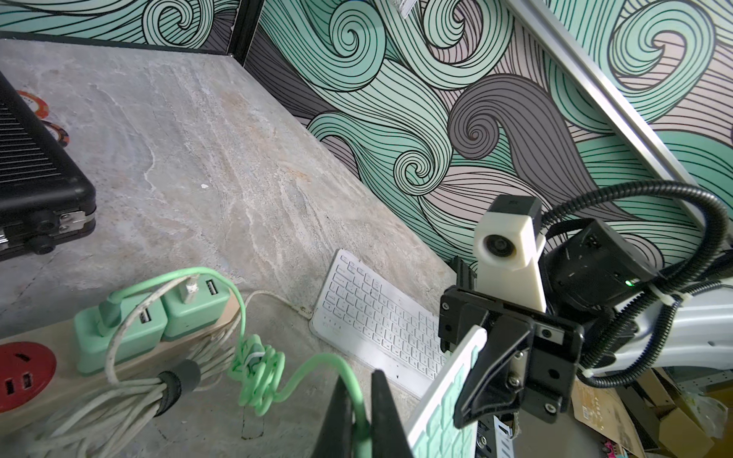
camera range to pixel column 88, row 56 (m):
0.35
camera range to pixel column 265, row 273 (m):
0.32
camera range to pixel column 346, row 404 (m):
0.08
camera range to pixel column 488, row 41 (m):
0.48
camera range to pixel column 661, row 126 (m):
0.46
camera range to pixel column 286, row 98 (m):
0.65
